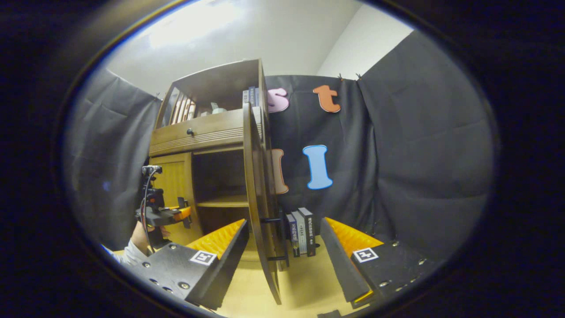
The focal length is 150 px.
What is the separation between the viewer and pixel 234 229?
12.2cm

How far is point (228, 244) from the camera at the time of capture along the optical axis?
92 millimetres

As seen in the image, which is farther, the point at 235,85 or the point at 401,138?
the point at 235,85

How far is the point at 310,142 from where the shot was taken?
35.29 inches

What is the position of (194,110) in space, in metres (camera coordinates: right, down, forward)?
(-0.699, -0.461, 0.877)

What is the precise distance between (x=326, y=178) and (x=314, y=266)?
58.9 cm

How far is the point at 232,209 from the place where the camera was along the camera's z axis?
0.775 metres

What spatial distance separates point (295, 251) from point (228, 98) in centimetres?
121.0

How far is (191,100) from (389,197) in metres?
1.623

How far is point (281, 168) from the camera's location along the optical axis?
853mm

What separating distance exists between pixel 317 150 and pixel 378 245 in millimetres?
844

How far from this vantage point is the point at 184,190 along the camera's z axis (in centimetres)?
43.6

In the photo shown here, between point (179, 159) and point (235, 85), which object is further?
point (235, 85)

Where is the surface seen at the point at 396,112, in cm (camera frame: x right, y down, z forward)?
(70.3, -35.2, 62.2)

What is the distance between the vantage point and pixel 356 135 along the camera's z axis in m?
0.864

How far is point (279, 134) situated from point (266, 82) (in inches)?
22.97

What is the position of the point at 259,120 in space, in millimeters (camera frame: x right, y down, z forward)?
(-84, -169, 474)

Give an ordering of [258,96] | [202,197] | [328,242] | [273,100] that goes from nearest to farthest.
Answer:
[328,242]
[202,197]
[258,96]
[273,100]

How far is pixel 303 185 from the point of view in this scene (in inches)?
33.41

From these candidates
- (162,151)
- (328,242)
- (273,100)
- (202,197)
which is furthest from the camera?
(273,100)

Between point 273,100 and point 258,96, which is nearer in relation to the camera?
point 258,96

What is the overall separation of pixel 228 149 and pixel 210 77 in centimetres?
66.4

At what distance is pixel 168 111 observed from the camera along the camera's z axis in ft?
2.865
